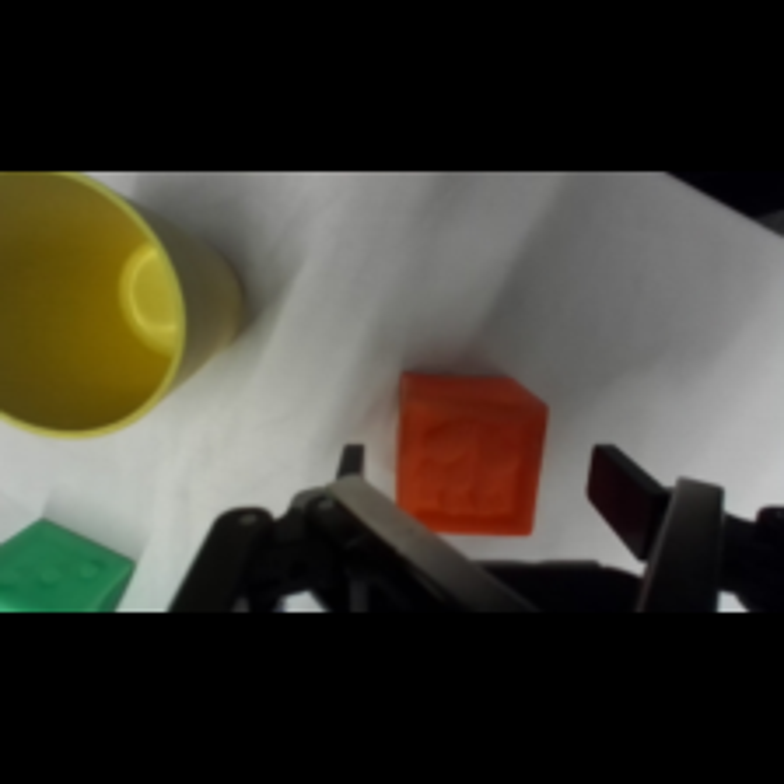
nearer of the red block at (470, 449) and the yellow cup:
the red block
